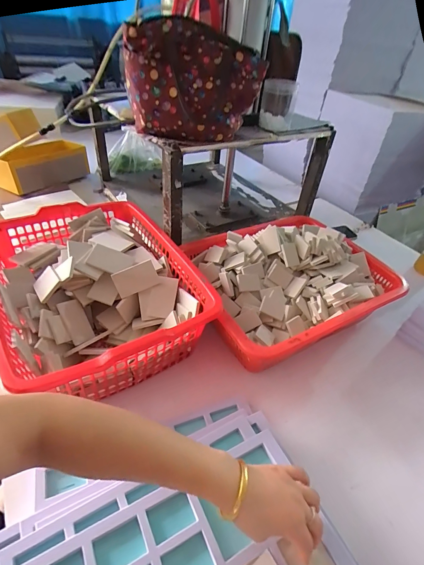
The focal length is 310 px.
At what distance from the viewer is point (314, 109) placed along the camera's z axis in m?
1.157

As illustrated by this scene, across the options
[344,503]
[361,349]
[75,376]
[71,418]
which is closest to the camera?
[71,418]

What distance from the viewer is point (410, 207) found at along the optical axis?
136.5cm

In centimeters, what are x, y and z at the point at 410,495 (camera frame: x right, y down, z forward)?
(32.2, 34.6, 49.8)

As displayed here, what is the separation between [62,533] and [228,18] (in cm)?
91.3

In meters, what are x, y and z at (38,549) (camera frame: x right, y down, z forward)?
(-0.204, 0.315, 0.362)

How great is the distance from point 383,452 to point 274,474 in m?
0.307

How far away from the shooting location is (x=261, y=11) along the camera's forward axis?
608 mm

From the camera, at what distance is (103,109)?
0.854 meters

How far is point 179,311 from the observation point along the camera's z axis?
2.072 feet

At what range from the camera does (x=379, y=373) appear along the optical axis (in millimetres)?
673

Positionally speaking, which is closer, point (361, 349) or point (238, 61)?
point (238, 61)

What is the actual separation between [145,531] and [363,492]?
0.349 m

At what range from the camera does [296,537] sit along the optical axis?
1.110 feet

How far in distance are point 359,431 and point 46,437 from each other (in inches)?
21.36

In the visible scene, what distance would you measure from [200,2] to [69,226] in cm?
56.1

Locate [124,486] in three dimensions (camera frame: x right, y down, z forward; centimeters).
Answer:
(-12.0, 27.7, 41.8)

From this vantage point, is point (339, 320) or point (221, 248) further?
point (221, 248)

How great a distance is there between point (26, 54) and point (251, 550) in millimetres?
2826

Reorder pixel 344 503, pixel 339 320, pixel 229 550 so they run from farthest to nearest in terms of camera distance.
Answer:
pixel 339 320 → pixel 344 503 → pixel 229 550

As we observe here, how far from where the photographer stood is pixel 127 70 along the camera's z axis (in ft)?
1.740

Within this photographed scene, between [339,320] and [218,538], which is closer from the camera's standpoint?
[218,538]

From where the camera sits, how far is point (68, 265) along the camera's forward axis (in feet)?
2.098
